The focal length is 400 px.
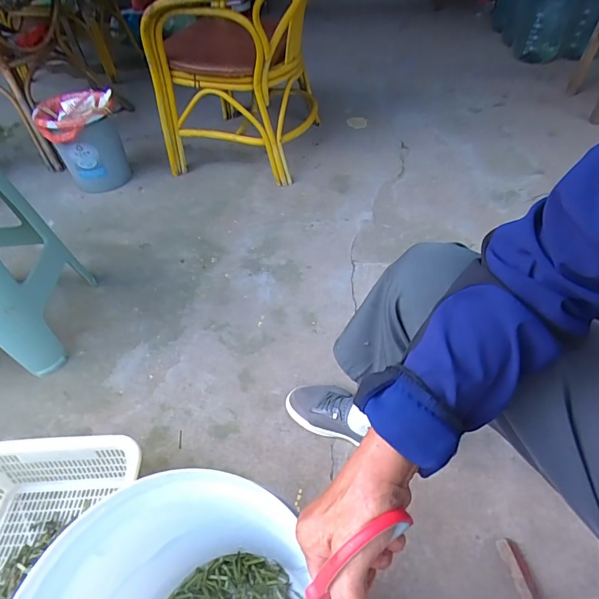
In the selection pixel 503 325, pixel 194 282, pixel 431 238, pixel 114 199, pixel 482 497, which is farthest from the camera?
pixel 114 199

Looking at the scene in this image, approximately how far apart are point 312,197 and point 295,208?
11.1 cm

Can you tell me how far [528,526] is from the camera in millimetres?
714

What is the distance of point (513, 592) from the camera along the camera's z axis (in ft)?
2.108

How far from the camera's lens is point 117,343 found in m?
1.053

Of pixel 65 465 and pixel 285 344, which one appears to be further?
pixel 285 344

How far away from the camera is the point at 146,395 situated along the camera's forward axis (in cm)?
94.0

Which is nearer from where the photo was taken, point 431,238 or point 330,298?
point 330,298

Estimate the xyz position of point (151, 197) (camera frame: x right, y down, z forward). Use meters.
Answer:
(-0.587, -0.404, 1.605)

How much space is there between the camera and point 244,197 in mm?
1556

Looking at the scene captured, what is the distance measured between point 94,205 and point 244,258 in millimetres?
728

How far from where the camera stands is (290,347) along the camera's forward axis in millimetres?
1007

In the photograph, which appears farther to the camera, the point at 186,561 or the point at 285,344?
the point at 285,344

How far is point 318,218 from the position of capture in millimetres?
1421

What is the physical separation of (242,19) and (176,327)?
1.005 meters

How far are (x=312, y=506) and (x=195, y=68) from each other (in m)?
1.542

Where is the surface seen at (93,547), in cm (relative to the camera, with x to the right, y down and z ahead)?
(-22.8, 27.5, 44.8)

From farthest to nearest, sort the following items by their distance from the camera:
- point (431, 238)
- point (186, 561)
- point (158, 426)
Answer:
point (431, 238) → point (158, 426) → point (186, 561)

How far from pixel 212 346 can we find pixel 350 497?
2.502ft

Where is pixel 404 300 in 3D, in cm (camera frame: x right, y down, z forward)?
(11.5, 0.2, 44.5)

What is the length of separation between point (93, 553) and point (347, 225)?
1.132 meters

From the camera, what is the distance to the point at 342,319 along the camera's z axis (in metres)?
1.048

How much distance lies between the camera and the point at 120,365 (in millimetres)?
1002
